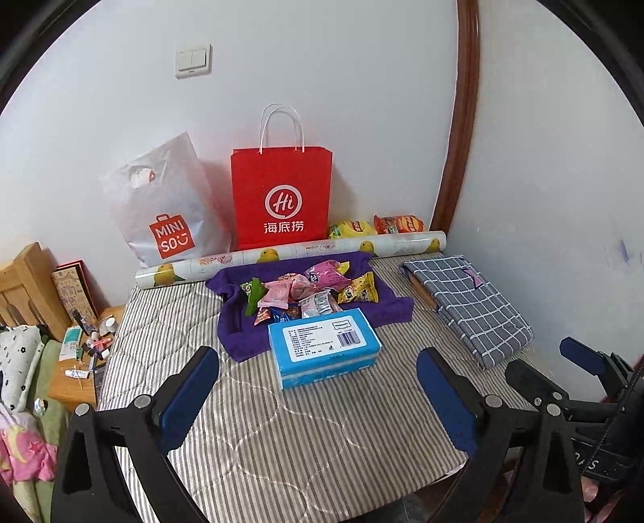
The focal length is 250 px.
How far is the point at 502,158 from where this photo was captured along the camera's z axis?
51.3cm

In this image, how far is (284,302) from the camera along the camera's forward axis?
0.42m

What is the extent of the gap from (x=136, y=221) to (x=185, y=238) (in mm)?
128

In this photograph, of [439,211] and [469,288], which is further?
[439,211]

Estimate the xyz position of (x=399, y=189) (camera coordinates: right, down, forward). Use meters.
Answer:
(0.265, -0.291, 0.733)

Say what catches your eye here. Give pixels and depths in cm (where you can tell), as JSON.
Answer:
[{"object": "paper roll", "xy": [282, 255], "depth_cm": 55.9}, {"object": "purple cloth", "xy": [393, 307], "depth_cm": 45.4}, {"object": "blue tissue pack", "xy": [324, 348], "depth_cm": 34.3}, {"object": "cluttered wooden stand", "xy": [77, 382]}, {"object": "white Miniso bag", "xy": [165, 209], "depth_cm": 43.0}, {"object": "folded checked cloth", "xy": [469, 303], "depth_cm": 48.8}]

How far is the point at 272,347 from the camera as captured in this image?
34.5 centimetres

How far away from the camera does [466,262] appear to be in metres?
0.62

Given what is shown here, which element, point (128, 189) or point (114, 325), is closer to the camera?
point (128, 189)

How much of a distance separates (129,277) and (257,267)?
0.48 metres

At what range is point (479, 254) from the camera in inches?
27.51

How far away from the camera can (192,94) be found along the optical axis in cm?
40.4

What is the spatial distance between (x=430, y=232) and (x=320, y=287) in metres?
0.42

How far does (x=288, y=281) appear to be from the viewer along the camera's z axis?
0.47 m

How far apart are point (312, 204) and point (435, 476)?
0.58m

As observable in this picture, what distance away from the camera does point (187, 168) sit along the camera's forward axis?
0.41m

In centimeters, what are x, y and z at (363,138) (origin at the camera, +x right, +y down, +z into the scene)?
(12.9, -39.2, 60.1)

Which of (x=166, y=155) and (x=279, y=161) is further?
(x=279, y=161)
